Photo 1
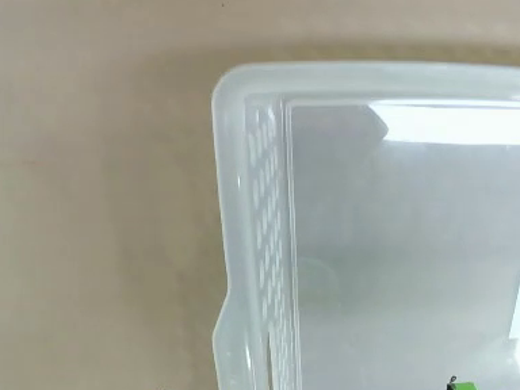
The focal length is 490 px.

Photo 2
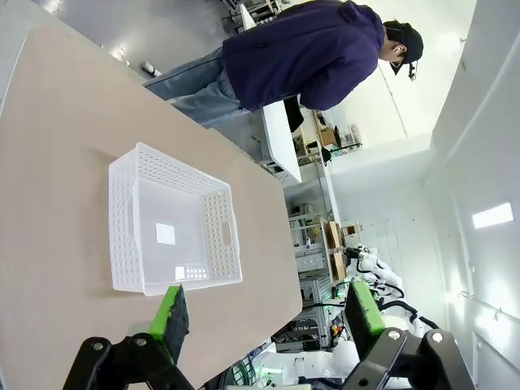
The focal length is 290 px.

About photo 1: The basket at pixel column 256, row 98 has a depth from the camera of 12 cm.
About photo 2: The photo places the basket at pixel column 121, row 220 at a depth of 38 cm.
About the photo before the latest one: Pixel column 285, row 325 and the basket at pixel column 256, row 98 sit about 12 cm from each other.
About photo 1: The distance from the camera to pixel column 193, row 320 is 21 cm.
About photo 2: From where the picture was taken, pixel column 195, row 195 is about 64 cm away.
